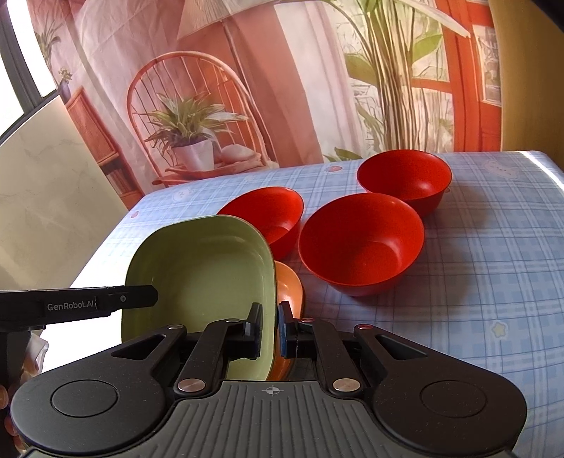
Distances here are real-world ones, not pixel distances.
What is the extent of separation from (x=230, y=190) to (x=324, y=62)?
31.0 centimetres

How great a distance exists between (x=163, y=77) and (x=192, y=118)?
0.139 m

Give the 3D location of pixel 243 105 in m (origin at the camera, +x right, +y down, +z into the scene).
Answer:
(-0.059, -0.313, 0.521)

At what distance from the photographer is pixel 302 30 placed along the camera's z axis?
354 millimetres

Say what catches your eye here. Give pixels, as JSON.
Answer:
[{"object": "orange plate", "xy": [291, 289]}]

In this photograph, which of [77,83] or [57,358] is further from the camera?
[77,83]

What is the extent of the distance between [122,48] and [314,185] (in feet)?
2.050

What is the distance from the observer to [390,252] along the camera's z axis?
10.05 inches

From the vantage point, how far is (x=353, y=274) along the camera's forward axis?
257 mm

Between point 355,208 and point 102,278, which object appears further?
point 102,278

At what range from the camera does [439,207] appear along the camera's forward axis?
28.0cm

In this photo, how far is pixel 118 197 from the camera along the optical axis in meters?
0.991

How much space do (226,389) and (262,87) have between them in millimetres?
554

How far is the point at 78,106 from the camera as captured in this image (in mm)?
653

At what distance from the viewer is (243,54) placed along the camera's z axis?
0.425m

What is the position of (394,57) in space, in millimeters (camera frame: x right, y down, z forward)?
(218, -330, 330)

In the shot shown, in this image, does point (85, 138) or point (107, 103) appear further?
point (85, 138)

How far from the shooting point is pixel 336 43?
355 mm
